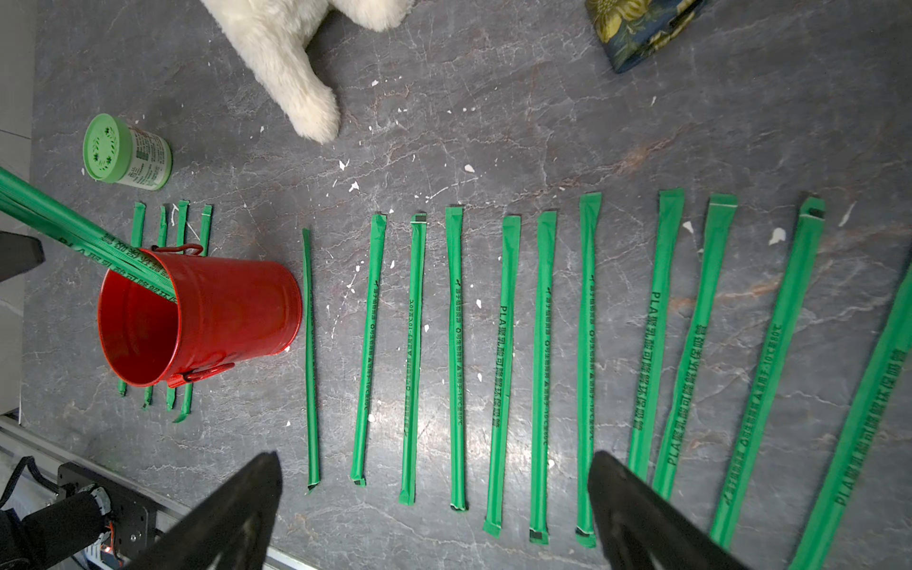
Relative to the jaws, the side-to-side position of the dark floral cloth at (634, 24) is 13 centimetres right.
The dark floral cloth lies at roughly 21 centimetres from the camera.
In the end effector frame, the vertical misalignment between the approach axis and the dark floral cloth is 14 centimetres up.
